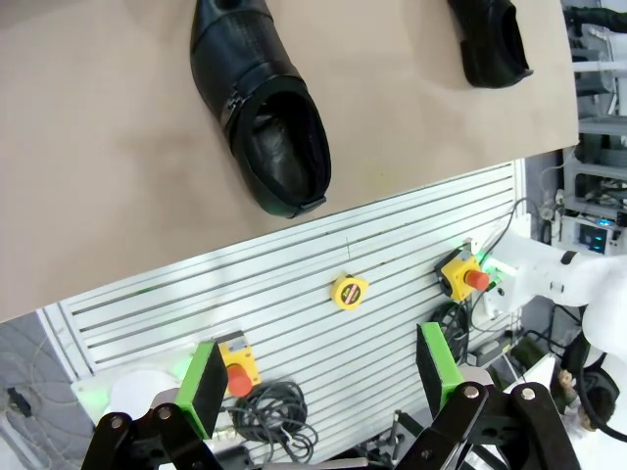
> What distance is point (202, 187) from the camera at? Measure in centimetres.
Roughly 36.1 centimetres from the viewpoint.
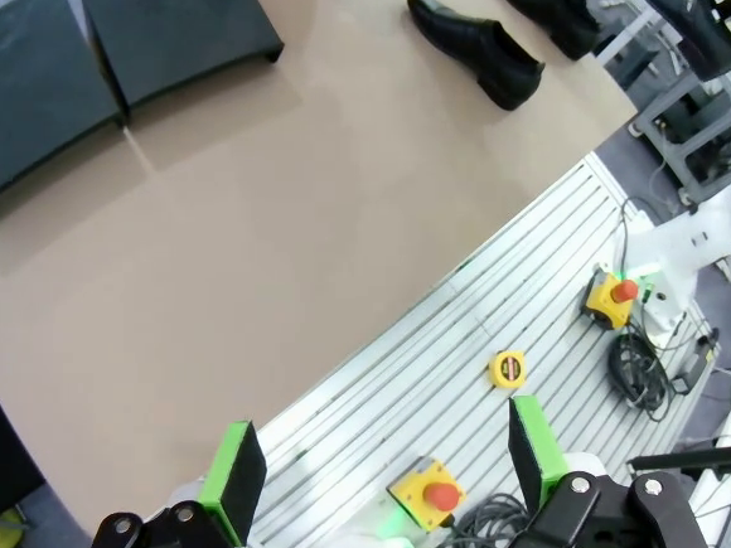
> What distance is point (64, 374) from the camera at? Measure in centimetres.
Roughly 40.6 centimetres from the viewpoint.
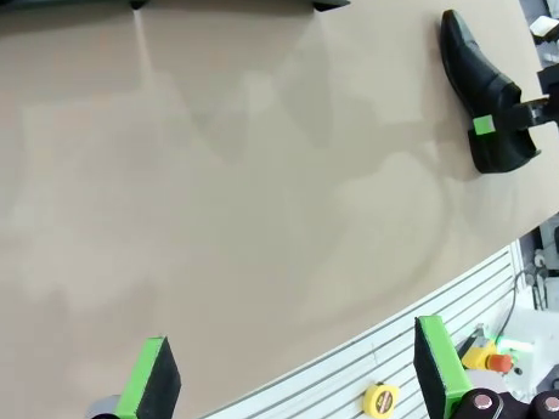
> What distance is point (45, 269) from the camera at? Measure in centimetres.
Roughly 32.6 centimetres from the viewpoint.
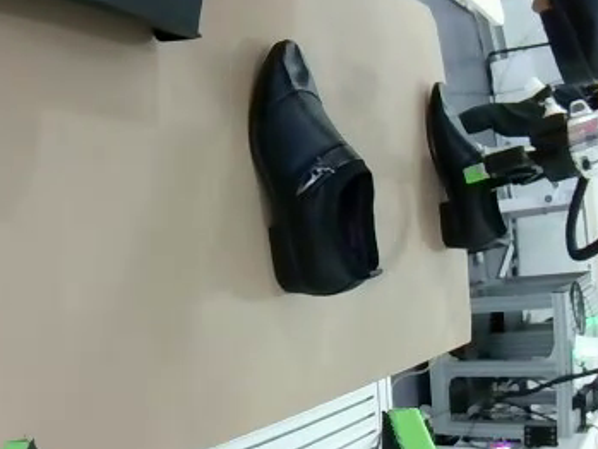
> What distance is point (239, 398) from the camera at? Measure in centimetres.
Roughly 58.1 centimetres from the viewpoint.
